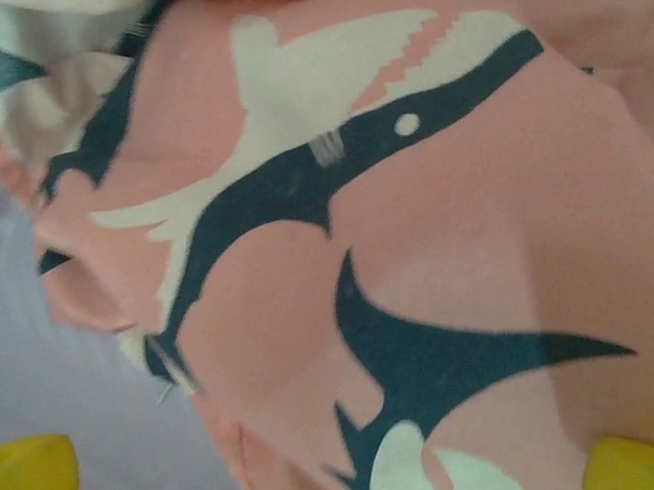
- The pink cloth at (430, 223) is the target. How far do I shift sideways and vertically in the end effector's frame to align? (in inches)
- right 0.8 in; up 1.4 in
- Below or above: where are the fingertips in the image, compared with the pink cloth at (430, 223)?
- below
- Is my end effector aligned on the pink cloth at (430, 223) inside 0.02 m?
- no
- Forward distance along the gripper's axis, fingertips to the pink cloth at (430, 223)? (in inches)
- 1.0 in
